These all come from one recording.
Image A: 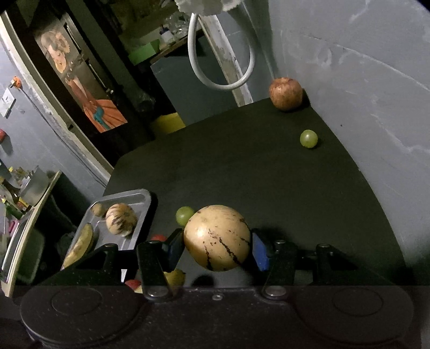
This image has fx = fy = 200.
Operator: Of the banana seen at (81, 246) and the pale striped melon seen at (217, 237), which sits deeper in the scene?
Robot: The banana.
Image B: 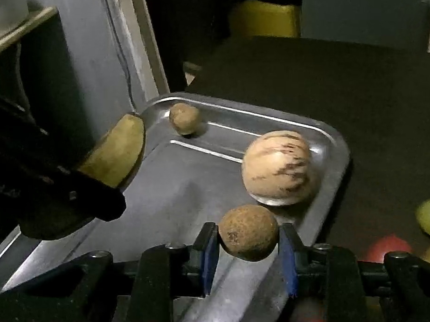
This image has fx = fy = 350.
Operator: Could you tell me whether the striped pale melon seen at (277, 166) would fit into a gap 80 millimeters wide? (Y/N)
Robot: Y.
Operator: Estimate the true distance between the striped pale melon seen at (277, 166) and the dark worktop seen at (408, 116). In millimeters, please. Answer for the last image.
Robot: About 164 millimeters.
